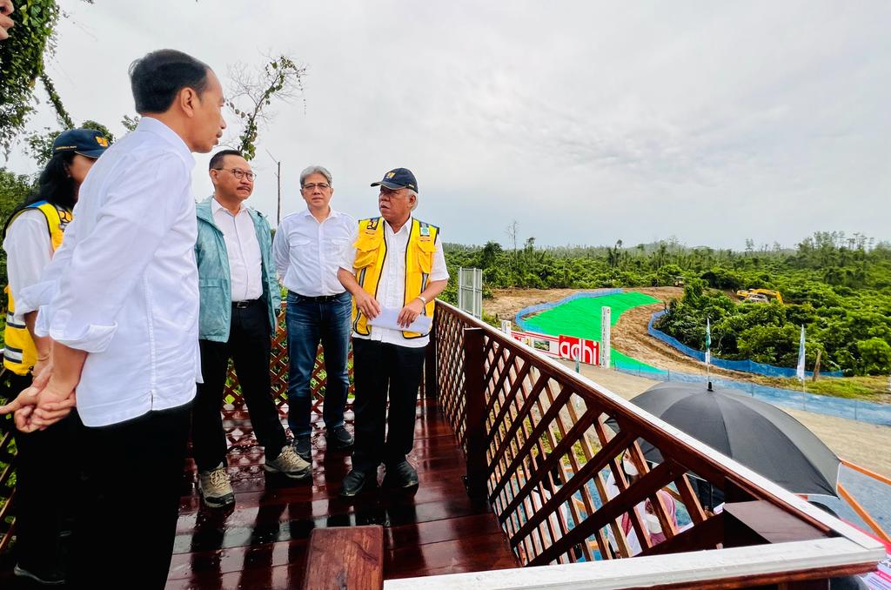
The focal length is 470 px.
> Before I pick it up, is the black trousers near 251,381 wider than 0.2 m? Write 1 for yes and 0 for no.
1
> From the camera, how far is the man with glasses and teal jacket near 234,326? In m, please. No need to be exact.
2.3
> Which object, the white paper in hand near 392,324 or the blue baseball cap near 81,143, has more distance to the camera?
white paper in hand
> What is the true length of the white paper in hand near 392,324, not its size in pixels? In m, please. No need to be exact.
0.3
